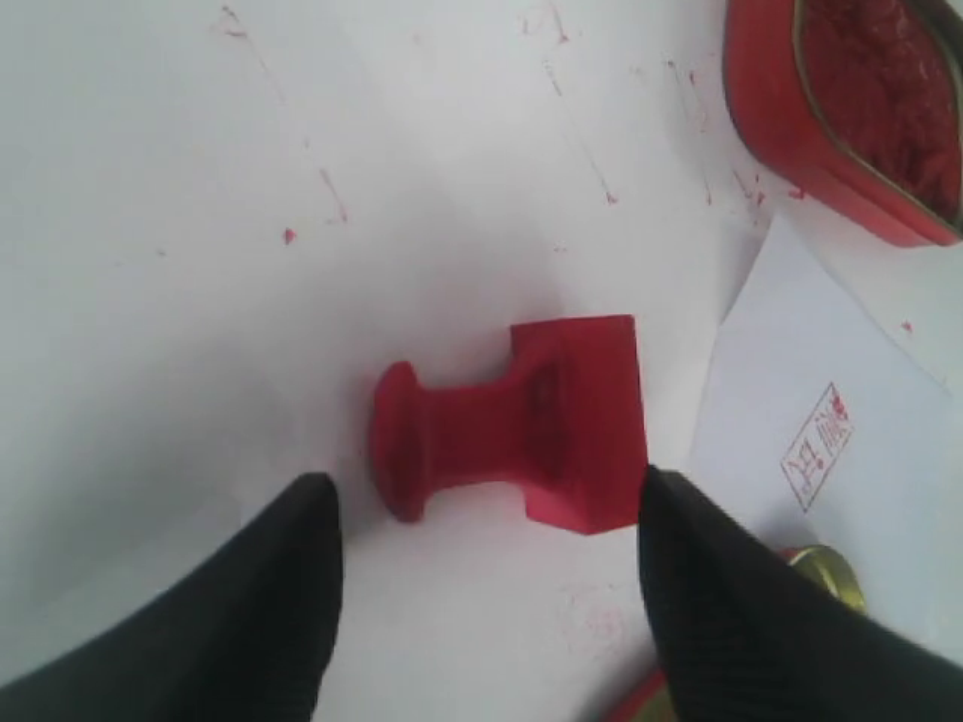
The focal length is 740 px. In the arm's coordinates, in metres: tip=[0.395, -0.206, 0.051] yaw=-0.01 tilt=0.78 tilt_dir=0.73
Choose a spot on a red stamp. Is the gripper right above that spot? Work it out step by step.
Red stamp: pixel (519, 429)
Where the gripper would land: (401, 509)
Offset right in the image ≈ 0.025 m
Offset up in the image ≈ 0.015 m
Image right, in the arm's axes = (cos(yaw), sin(yaw)) = (cos(-0.01), sin(-0.01)) = (1.000, -0.010)
Image up, in the arm's axes = (-sin(yaw), cos(yaw)) = (0.010, 1.000)
Move = offset right · image right + offset up · image up = 0.025 · (1.000, -0.010) + 0.015 · (0.010, 1.000) = (0.025, 0.015) m
Target = tip + move = (0.395, -0.206) + (0.025, 0.015) = (0.420, -0.191) m
Length of the move = √(0.025² + 0.015²) = 0.029 m
Lined up (within 0.02 m)? 0.029 ≥ 0.02, so no
